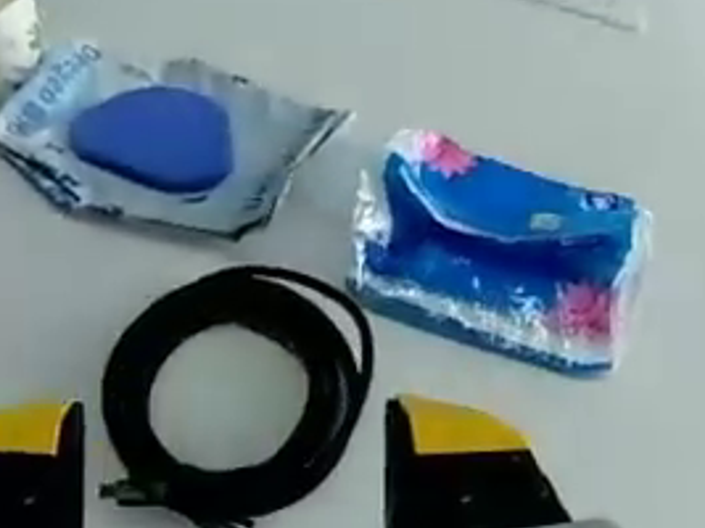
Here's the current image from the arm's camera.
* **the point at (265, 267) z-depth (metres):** 0.255
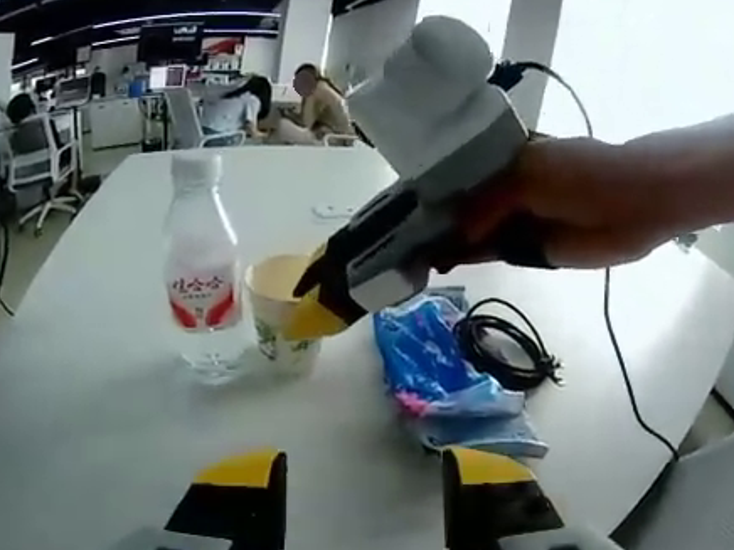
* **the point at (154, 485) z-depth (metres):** 0.169
